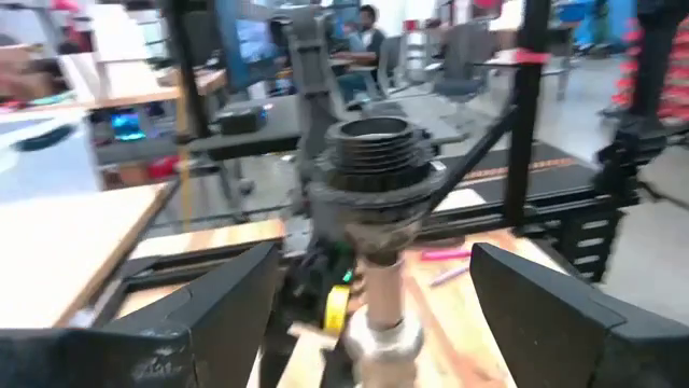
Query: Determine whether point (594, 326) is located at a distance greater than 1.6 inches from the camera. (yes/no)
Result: yes
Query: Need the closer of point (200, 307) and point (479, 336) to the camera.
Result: point (200, 307)
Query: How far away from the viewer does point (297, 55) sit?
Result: ~17.3 inches
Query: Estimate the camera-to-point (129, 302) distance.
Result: ~22.9 inches
